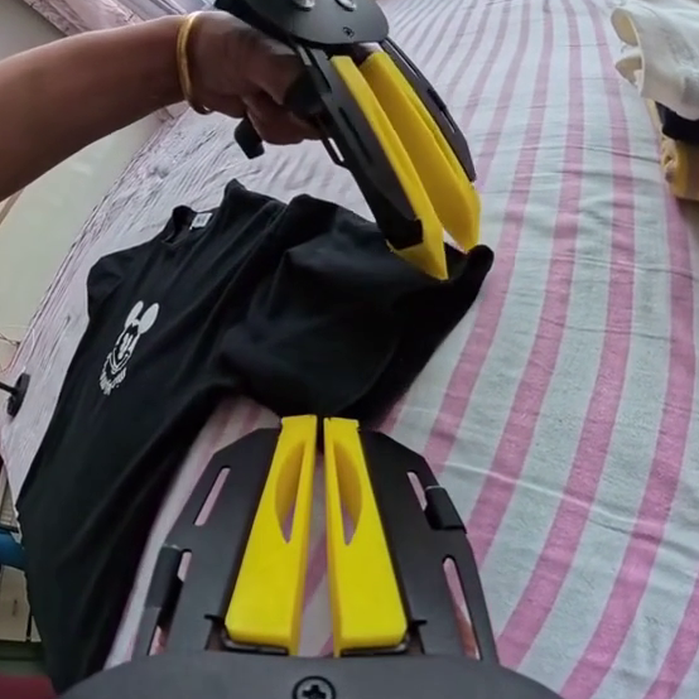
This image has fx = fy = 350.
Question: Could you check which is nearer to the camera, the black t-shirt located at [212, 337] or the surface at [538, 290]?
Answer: surface at [538, 290]

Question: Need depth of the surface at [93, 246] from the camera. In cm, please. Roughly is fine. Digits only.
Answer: 130

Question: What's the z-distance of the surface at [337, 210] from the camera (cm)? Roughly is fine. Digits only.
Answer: 35

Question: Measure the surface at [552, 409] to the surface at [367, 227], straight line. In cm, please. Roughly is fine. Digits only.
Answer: 22

